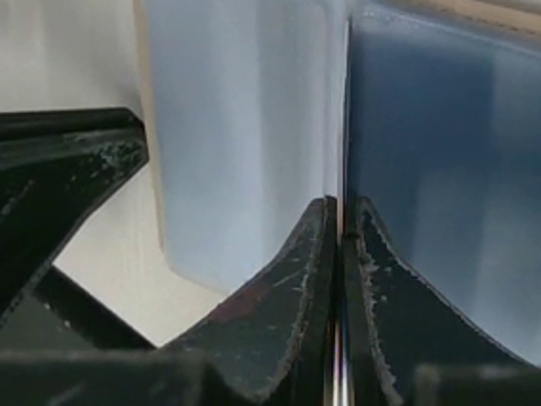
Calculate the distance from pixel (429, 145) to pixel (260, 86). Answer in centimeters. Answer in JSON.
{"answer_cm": 5.1}
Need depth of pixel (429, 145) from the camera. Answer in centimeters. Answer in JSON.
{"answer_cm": 14.3}
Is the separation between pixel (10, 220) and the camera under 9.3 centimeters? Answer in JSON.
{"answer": false}
